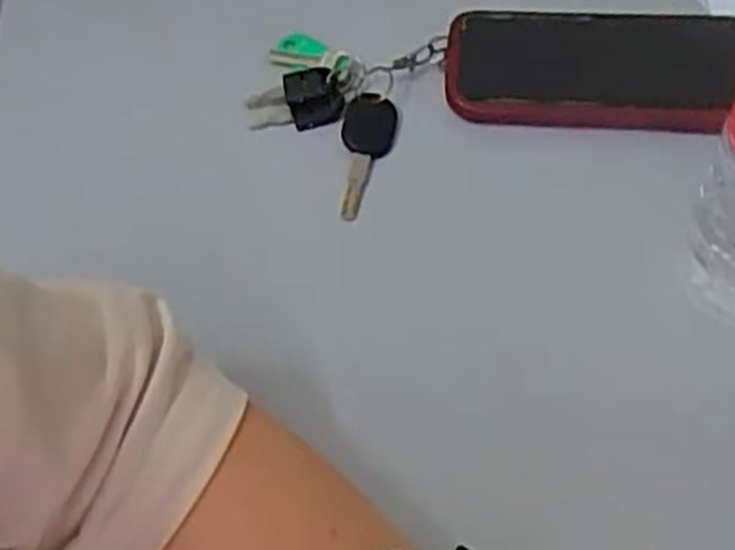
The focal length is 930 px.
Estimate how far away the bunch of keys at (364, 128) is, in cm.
49.8
